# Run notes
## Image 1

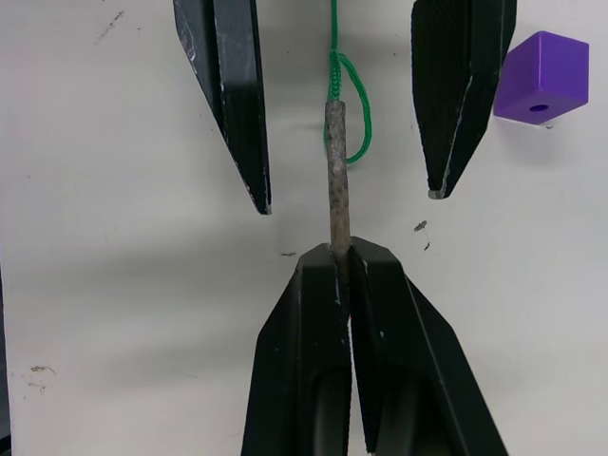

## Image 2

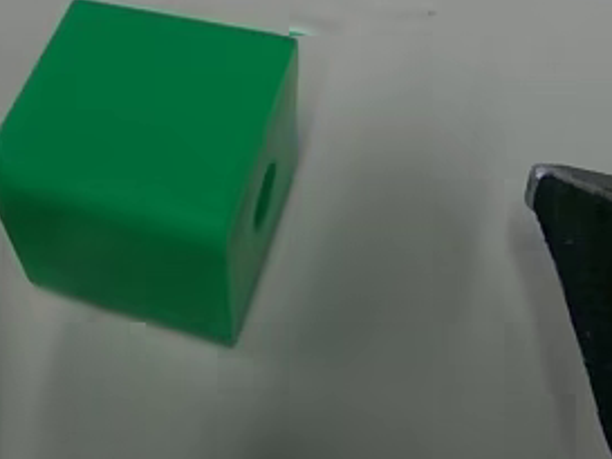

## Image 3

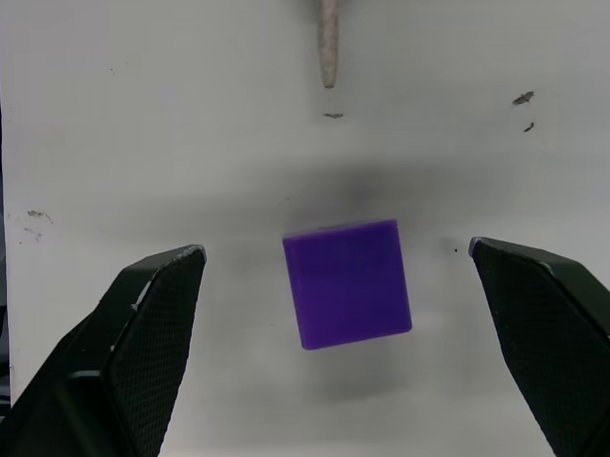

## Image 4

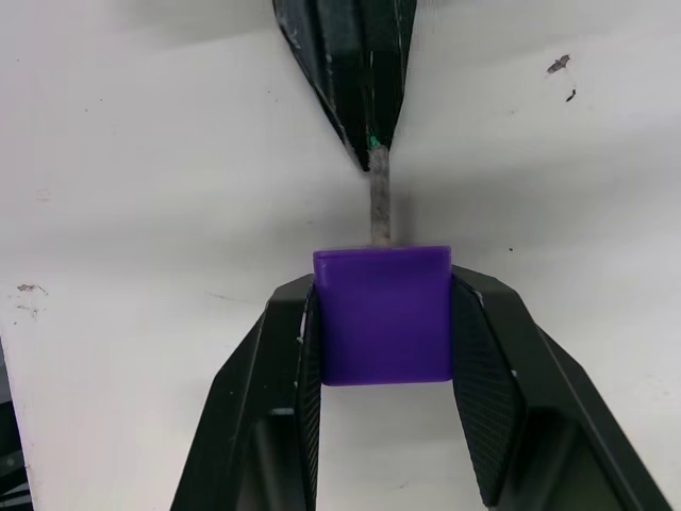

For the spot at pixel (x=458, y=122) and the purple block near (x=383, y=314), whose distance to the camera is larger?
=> spot at pixel (x=458, y=122)
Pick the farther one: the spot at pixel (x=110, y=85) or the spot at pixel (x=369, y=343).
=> spot at pixel (x=110, y=85)
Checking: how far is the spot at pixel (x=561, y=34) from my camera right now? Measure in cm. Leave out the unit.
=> 11.6
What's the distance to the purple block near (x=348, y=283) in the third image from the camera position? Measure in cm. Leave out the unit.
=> 9.9
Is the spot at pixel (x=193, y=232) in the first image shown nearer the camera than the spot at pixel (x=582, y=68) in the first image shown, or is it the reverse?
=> spot at pixel (x=193, y=232) in the first image shown
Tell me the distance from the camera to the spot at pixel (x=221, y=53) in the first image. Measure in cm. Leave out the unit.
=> 7.3
